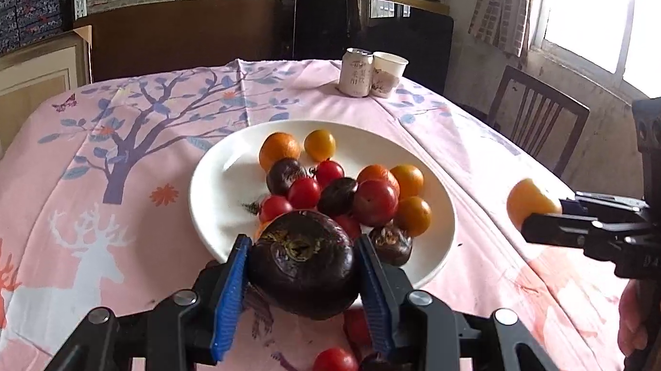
A curtain is lowered over the photo from its top edge. Which of the dark fruit at (x=301, y=260) or the paper cup gets covered first?
A) the dark fruit
B) the paper cup
B
Which direction should the red tomato at (x=336, y=368) be pushed, away from the camera or toward the camera, so it ends up the same distance from the lens as the paper cup?
A) away from the camera
B) toward the camera
A
If a pan meant to centre the white plate at (x=229, y=177) went the right way but far too far, which edge of the view would the white plate at (x=229, y=177) drift toward, left or right?
A) left
B) right
B
